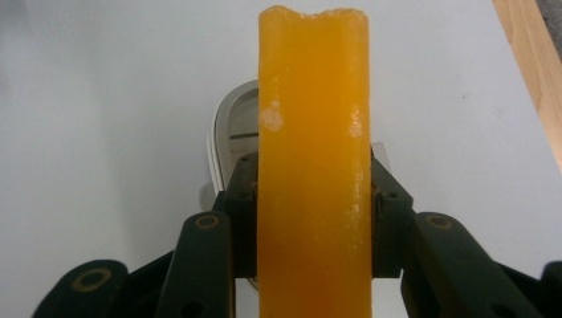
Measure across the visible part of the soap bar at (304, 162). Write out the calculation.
Real size ≈ 2.9 cm
Opposite edges: (259, 162), (369, 162)
Size in the image = 369 − 259 = 110 px
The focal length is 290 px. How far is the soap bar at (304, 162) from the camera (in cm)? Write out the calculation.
Depth = focal length × real size / size in the image = 290 × 2.9 / 110 = 7.6 cm
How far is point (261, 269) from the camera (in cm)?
7.5
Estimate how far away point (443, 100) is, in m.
0.220
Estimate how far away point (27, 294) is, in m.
0.183
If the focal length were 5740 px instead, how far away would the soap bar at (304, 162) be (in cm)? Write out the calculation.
Depth = focal length × real size / size in the image = 5740 × 2.9 / 110 = 151.3 cm
